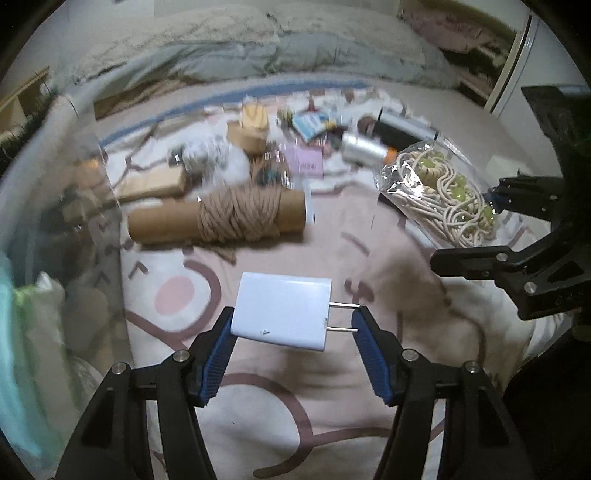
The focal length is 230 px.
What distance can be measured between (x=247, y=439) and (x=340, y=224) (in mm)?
250

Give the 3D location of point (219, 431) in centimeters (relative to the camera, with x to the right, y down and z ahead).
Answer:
(-6.6, 15.9, 14.5)

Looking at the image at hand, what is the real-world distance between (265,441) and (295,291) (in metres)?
0.155

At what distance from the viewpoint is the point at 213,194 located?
22.0 centimetres

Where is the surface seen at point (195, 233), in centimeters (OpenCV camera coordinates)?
(-9.8, -1.9, 21.2)

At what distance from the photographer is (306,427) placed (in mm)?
155

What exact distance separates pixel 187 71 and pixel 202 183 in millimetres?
509

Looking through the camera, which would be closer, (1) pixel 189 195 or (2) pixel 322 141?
(1) pixel 189 195

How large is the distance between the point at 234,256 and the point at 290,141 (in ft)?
0.715

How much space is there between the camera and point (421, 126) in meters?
0.260

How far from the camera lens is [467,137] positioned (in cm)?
46.8

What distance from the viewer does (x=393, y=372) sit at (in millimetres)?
68

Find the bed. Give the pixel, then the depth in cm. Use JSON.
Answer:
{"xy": [265, 406], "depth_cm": 16.4}

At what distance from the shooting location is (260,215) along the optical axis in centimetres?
20.7

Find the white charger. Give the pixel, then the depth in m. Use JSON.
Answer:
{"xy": [282, 315], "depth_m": 0.100}

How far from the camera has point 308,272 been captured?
0.231 metres

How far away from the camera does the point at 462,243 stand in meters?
0.118

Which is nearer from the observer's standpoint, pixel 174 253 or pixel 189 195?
pixel 174 253

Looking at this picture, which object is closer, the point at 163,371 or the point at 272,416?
the point at 163,371
